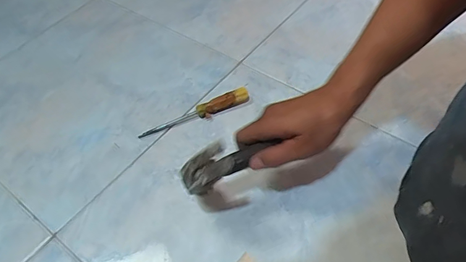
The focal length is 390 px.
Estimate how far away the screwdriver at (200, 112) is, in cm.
60.4
